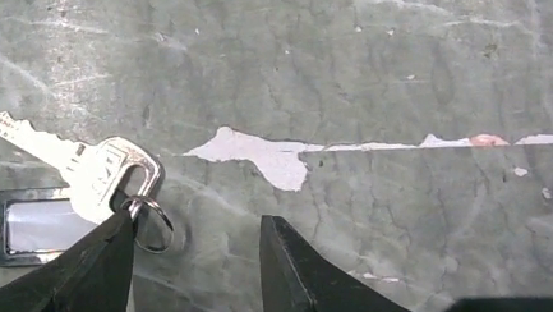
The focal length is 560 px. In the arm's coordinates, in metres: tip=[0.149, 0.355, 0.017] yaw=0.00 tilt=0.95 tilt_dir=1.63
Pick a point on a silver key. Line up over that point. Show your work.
Silver key: at (93, 168)
Spot straight below the gripper: (200, 228)
Error right in the image ≈ -0.030 m
Error up in the image ≈ 0.017 m
Image right, in the arm's axes = (cos(yaw), sin(yaw)) = (cos(0.00), sin(0.00)) = (1.000, 0.000)
Image up, in the arm's axes = (-sin(yaw), cos(yaw)) = (0.000, 1.000)
Move = error right × image right + error up × image up = -0.030 × (1.000, 0.000) + 0.017 × (0.000, 1.000) = (-0.030, 0.017) m
Target = tip + move = (0.149, 0.355) + (-0.030, 0.017) = (0.119, 0.372) m
Length of the move = √((-0.030)² + 0.017²) = 0.034 m
Lined up to begin with (within 0.02 m)? 0.034 ≥ 0.02, so no
